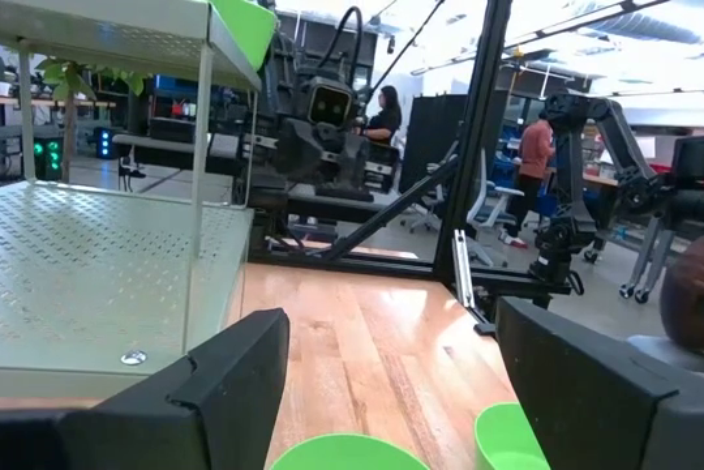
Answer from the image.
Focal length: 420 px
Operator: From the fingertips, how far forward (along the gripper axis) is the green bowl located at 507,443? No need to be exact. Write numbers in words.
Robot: nineteen centimetres
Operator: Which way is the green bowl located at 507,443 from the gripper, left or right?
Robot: right
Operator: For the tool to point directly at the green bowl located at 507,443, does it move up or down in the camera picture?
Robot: down
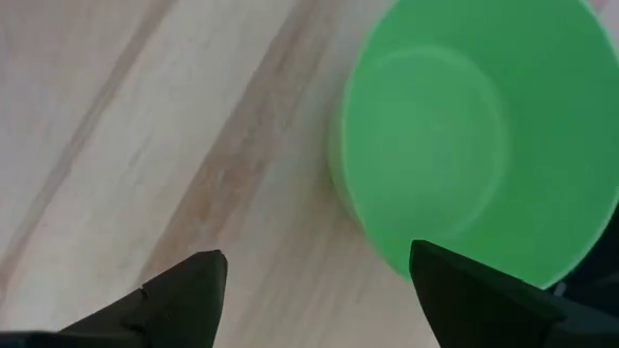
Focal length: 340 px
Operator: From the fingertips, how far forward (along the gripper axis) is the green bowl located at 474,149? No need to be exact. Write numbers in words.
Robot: seven centimetres
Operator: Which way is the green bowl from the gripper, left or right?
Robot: right
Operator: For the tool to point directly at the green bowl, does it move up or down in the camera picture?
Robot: up
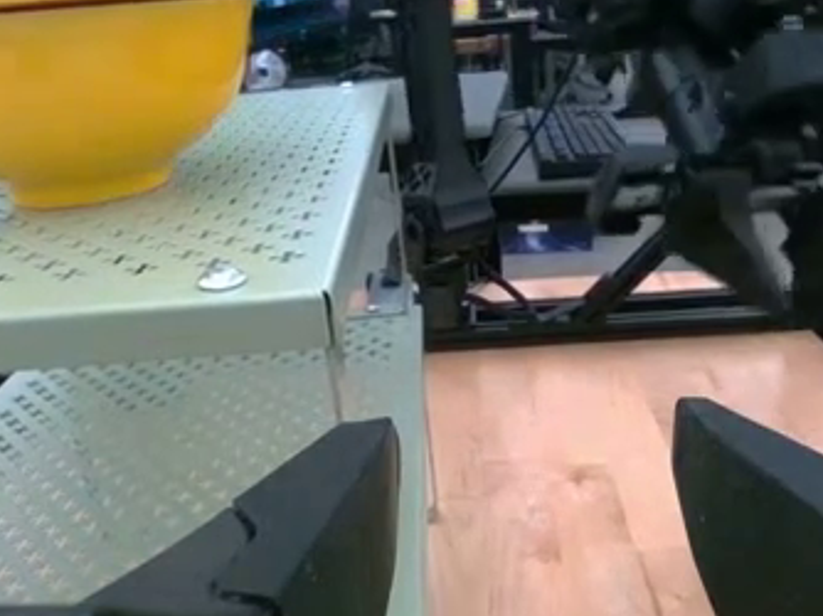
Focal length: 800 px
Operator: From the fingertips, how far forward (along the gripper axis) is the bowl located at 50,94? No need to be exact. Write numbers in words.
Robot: eleven centimetres
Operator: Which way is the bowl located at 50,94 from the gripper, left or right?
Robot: left
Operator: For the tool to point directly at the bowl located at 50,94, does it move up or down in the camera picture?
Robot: up
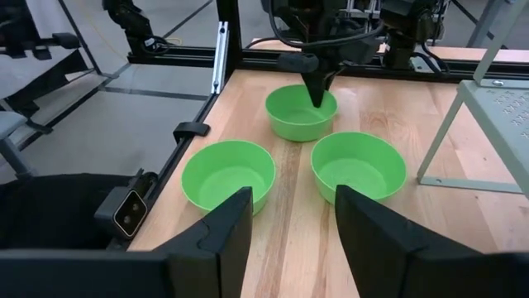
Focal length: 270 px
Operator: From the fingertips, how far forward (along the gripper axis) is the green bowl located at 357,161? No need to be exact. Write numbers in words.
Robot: twenty-seven centimetres
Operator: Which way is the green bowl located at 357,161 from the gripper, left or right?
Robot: right
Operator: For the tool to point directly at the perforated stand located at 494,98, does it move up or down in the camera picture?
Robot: up
